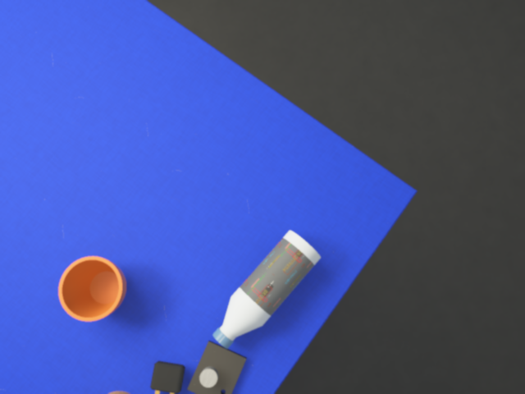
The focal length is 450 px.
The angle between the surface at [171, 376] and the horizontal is 0 deg.
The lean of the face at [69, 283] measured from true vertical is 7 deg.
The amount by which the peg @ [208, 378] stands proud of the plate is 1.8 centimetres.
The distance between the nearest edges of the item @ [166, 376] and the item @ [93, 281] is 9.8 centimetres.
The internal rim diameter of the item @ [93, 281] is 8.0 centimetres.
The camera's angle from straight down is 10 deg.
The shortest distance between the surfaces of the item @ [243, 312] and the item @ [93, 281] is 13.9 centimetres.
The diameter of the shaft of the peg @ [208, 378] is 2.5 centimetres.
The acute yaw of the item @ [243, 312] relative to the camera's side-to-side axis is 48 deg.
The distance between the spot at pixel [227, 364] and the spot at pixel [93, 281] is 24.3 centimetres.
